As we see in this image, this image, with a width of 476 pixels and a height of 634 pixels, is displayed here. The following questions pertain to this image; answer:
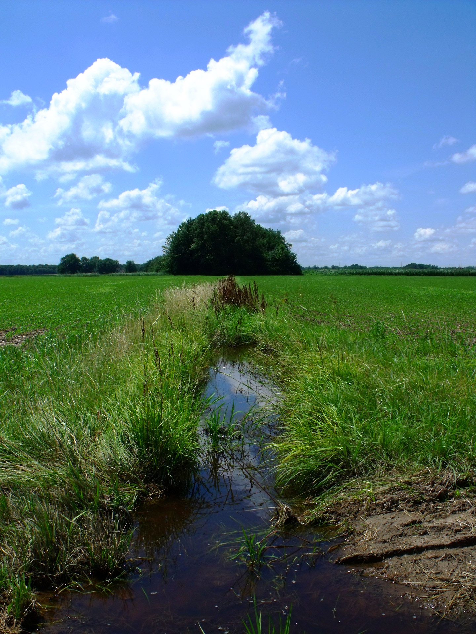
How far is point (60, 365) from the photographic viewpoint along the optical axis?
5.27 meters

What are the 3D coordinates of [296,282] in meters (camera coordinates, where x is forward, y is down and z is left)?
(37.25, -3.32, -5.60)

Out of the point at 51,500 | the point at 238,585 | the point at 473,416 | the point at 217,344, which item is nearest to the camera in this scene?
the point at 238,585

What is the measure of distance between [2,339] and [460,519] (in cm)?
1024

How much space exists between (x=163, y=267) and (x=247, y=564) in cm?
6875

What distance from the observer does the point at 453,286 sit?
32.1 metres

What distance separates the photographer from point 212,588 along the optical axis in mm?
2502

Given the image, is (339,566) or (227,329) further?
(227,329)

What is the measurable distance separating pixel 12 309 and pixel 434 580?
685 inches

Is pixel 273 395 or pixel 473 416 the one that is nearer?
pixel 473 416

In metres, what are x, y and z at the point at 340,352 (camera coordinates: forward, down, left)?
(5.73, 0.52, -1.51)

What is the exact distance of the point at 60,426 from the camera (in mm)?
3840

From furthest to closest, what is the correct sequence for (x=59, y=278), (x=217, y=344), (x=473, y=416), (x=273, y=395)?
(x=59, y=278)
(x=217, y=344)
(x=273, y=395)
(x=473, y=416)

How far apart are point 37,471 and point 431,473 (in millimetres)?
3358

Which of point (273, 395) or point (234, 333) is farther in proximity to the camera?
point (234, 333)

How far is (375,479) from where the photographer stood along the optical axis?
338 cm

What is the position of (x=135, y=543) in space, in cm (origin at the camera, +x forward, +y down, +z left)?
(298, 174, 79)

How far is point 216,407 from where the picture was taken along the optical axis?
555 cm

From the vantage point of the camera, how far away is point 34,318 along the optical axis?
1316 cm

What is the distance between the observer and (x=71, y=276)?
7662 cm

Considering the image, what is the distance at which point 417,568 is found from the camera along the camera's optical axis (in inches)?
100

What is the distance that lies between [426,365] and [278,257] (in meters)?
70.3

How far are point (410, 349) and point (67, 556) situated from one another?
512cm
